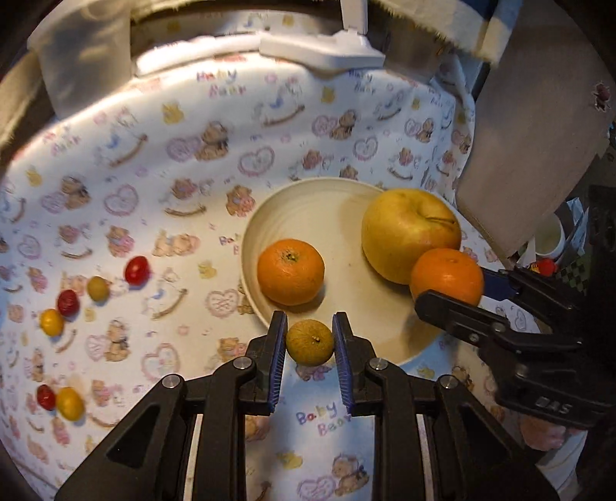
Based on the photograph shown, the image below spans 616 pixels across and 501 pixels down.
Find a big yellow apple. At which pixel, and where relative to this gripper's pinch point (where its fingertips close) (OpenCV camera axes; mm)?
[410, 235], offset (74, -50, 25)

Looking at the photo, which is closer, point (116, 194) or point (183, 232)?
point (116, 194)

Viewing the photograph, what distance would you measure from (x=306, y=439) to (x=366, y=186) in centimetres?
25.0

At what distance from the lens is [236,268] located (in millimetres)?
201

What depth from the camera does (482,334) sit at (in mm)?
85

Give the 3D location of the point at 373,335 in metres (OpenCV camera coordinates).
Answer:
(0.055, 0.063, 0.181)

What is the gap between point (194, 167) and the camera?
175 millimetres

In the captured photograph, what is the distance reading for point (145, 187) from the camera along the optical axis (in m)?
0.162

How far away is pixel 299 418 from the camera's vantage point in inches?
5.56

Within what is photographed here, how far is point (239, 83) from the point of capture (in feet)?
0.441

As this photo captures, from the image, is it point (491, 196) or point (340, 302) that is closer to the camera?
point (340, 302)

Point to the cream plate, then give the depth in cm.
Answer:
(316, 200), 24.4 cm

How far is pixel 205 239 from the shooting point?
0.697 ft

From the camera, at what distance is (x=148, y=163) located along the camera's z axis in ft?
0.485

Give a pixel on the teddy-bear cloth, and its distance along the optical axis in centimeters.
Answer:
[154, 154], 14.5 centimeters

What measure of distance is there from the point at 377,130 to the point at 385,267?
0.169 m

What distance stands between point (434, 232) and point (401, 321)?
0.084m

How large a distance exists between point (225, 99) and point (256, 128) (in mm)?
42

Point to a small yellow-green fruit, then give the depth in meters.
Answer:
[310, 343], 0.103 meters

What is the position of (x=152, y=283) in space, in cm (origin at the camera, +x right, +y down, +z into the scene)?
(-13.8, 2.3, 17.9)

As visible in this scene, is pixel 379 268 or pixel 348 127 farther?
pixel 348 127
